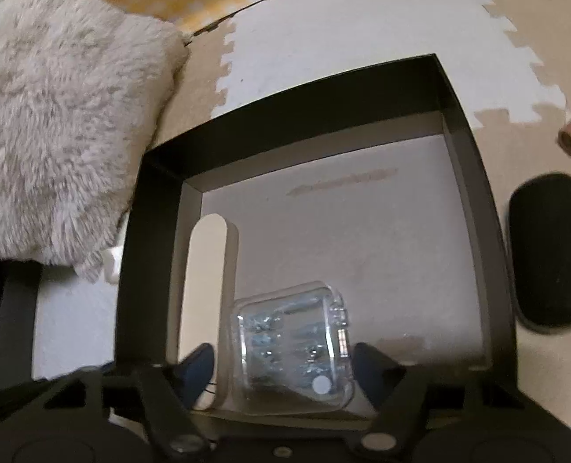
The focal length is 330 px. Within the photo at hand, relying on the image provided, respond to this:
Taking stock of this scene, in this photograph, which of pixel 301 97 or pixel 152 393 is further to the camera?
pixel 301 97

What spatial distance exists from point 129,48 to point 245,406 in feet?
1.18

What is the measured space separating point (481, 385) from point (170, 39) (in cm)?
44.3

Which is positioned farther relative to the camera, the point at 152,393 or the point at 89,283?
the point at 89,283

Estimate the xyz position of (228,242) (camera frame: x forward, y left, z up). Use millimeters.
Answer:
(220, 38, -7)

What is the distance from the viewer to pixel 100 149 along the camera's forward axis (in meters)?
0.27

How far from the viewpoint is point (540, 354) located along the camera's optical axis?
4.84 inches

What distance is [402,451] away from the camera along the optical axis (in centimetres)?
4.8

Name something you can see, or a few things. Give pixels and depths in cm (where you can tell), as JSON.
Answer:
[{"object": "fluffy cream cushion", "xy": [27, 117], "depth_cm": 21.9}, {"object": "black open box", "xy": [471, 147], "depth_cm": 11.4}, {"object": "black oval case", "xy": [556, 248], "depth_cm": 11.3}, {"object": "clear plastic case", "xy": [291, 345]}]

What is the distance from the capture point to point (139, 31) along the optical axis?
30.4 cm

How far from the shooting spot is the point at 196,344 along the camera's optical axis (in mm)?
199

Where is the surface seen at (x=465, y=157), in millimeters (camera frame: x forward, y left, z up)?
(139, -86, 38)

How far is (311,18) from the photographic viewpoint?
30.0cm

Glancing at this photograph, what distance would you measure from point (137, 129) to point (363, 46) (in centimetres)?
23.2

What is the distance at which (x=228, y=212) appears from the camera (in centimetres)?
24.4

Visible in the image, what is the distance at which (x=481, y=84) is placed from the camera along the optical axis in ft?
0.62

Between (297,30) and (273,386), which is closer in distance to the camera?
(273,386)

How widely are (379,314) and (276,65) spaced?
24.9 centimetres
